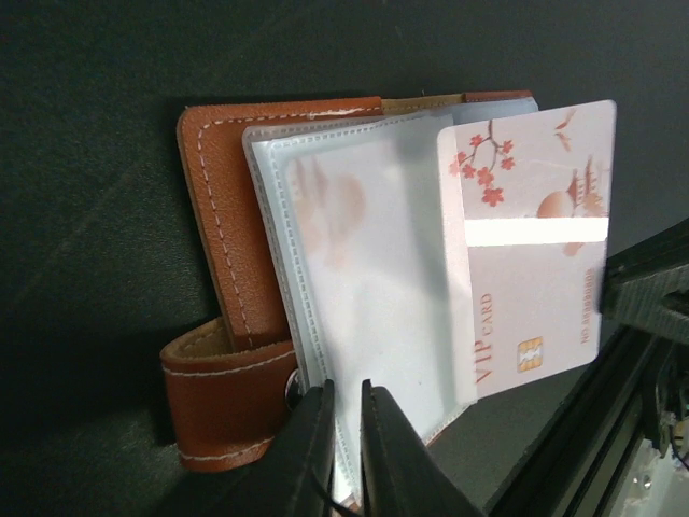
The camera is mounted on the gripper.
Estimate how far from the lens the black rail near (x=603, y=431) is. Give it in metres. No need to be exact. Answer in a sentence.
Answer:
The camera is separated from the black rail near (x=603, y=431) by 0.25 metres.
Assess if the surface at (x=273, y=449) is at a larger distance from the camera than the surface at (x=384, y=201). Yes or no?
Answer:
no
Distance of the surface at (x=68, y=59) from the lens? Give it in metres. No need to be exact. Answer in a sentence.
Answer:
The surface at (x=68, y=59) lies at roughly 0.07 metres from the camera.
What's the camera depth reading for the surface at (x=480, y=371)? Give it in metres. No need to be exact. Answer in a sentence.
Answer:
The distance from the camera to the surface at (x=480, y=371) is 0.13 metres.
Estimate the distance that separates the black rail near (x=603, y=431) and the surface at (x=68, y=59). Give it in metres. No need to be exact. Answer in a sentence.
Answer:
distance from the black rail near (x=603, y=431) to the surface at (x=68, y=59) is roughly 0.30 metres
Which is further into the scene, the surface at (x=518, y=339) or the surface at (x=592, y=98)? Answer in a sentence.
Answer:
Between the surface at (x=592, y=98) and the surface at (x=518, y=339), the one that lies farther from the camera is the surface at (x=592, y=98).
